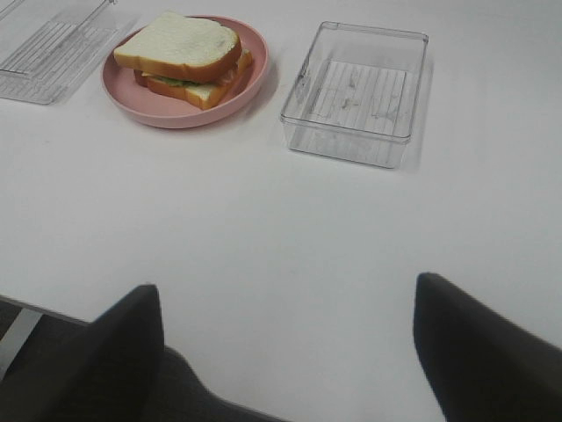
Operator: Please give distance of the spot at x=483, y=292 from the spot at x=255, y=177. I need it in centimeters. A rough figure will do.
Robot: 24 centimeters
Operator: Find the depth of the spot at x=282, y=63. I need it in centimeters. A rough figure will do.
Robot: 58 centimeters
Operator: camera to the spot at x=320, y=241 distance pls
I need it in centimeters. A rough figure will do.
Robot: 41 centimeters
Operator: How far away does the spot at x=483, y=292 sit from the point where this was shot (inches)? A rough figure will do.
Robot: 15 inches
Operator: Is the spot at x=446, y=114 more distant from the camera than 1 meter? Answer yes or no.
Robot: no
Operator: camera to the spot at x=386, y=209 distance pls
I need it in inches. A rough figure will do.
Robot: 17 inches
